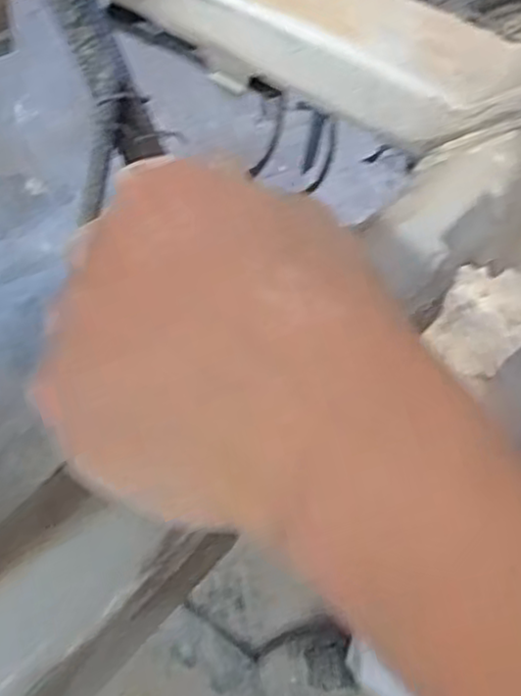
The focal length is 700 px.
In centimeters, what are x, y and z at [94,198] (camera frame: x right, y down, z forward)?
(-18.7, -17.1, 77.8)

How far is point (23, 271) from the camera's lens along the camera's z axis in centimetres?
144.8

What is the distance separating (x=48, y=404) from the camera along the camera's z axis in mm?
177

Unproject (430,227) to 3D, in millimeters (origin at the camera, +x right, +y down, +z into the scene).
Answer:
(61, -44, 250)

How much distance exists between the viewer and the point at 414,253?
24.5 cm

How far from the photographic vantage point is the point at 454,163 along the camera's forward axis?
0.893ft

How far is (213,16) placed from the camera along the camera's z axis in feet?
0.933

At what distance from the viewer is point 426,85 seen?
0.284 meters

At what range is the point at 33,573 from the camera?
17.4 cm

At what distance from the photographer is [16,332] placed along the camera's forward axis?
1.388 meters

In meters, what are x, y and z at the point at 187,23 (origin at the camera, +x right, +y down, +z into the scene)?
(-0.031, -0.140, 0.289)

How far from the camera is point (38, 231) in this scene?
4.880ft
